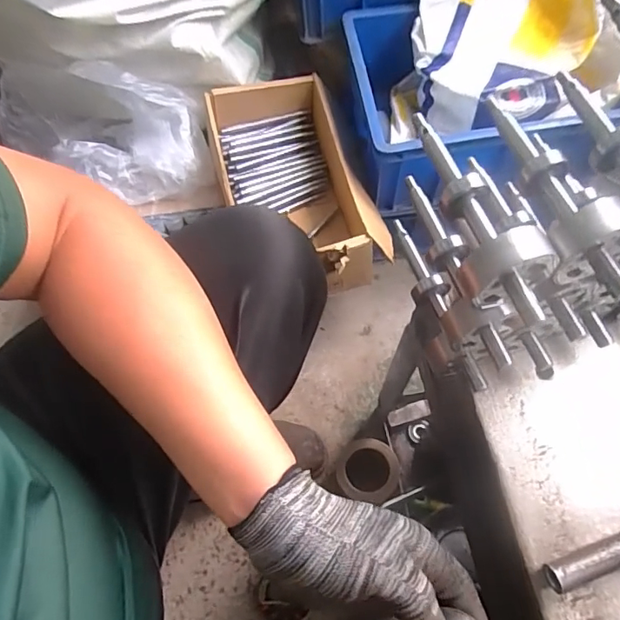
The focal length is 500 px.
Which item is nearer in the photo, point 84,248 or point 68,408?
point 84,248

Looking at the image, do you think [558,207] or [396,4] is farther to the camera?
[396,4]

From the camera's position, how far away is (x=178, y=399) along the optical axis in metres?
0.312

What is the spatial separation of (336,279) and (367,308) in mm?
164

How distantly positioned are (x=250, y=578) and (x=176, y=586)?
0.111 metres

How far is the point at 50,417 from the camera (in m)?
0.419

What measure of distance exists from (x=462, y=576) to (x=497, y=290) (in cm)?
18.1

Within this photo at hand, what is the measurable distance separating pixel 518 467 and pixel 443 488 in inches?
16.01

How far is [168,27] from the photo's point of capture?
0.788 m

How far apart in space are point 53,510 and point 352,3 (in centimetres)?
84.0

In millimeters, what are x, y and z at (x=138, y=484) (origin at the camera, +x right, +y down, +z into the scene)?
(-155, 160, 433)

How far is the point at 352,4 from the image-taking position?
33.42 inches

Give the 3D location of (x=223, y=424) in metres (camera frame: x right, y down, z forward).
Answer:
(-0.055, 0.074, 0.308)

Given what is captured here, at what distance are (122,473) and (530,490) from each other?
0.342 m

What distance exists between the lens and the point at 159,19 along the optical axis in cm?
77.8

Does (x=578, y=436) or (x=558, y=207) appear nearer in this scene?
(x=558, y=207)

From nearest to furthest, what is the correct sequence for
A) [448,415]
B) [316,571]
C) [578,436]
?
[316,571]
[578,436]
[448,415]

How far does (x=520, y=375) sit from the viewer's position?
15.75 inches

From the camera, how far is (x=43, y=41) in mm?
807

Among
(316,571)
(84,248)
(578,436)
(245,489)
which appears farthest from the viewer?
(578,436)

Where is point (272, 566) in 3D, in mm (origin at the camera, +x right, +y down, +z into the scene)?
(-22, 155, 280)

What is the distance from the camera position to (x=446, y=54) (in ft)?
2.698

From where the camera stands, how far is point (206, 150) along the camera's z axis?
2.941 feet
